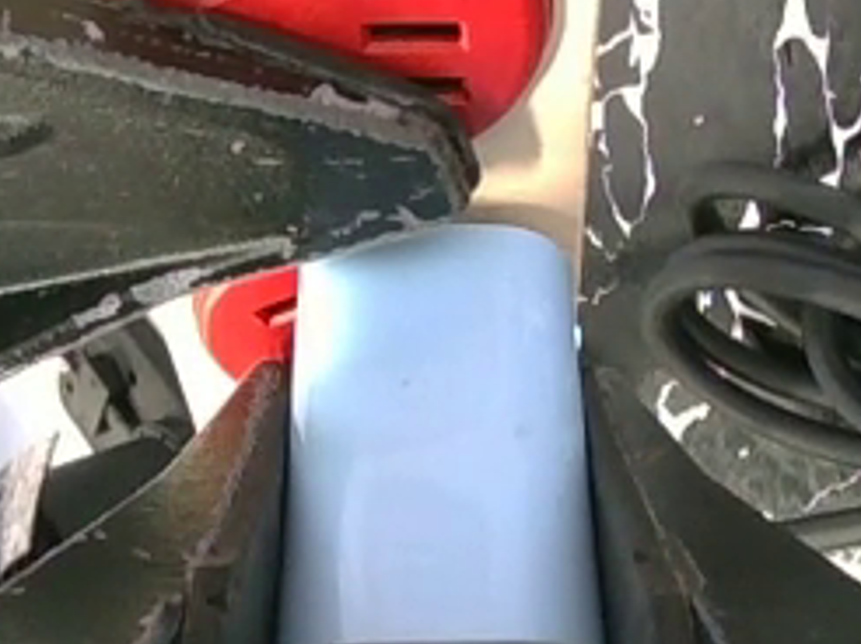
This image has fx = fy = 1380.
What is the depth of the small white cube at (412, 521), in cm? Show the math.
Actual size ~ 2.6 cm
Edges: (288, 521), (593, 521)
Size in the image = 593 - 288 = 305 px
Depth = focal length * actual size / size in the image = 1380 * 2.6 / 305 = 11.8 cm
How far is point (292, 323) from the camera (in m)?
0.142
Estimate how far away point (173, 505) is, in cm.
10.2
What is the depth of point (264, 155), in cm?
11.3
